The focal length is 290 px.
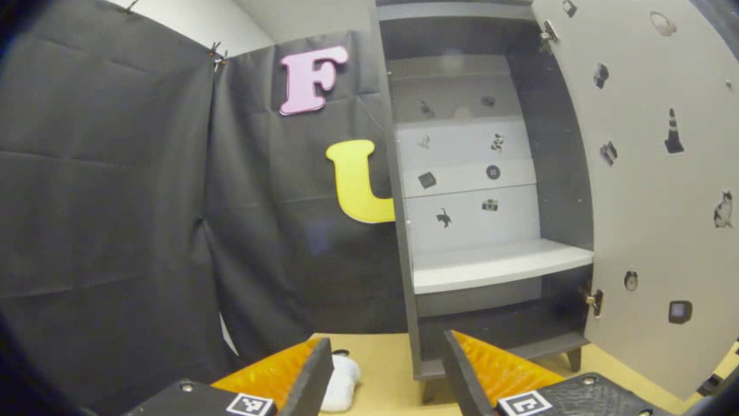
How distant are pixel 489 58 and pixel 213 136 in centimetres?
116.1

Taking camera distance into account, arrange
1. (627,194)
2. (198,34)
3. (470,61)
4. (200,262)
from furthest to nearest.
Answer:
(198,34), (200,262), (470,61), (627,194)

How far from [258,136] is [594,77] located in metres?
1.132

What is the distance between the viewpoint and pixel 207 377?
2.423 feet

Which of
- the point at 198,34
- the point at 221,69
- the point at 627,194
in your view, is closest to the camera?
the point at 627,194

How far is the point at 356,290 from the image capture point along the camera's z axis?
92.7 cm

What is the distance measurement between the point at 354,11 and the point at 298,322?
310.9cm

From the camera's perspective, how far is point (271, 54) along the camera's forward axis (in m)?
1.137

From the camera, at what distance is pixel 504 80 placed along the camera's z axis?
0.730 m

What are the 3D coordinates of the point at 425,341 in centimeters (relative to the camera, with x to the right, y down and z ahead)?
(12.6, 36.0, 58.1)

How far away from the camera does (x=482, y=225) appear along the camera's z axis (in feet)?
2.397

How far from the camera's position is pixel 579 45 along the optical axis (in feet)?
1.043

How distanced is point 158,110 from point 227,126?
1.116 feet

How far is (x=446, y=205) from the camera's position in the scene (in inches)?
29.61

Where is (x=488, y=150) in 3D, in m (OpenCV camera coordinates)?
(0.341, -0.188, 0.738)

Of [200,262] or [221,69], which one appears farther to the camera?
[221,69]

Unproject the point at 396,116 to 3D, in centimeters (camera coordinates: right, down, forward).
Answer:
(7.8, -31.2, 79.3)

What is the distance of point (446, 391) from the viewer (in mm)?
520

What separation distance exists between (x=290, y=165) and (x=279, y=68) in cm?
59.1

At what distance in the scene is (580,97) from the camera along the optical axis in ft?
1.253

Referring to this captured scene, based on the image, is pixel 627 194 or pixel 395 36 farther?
pixel 395 36

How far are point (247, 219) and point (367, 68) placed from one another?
85.7 cm

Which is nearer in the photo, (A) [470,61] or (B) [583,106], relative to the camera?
(B) [583,106]
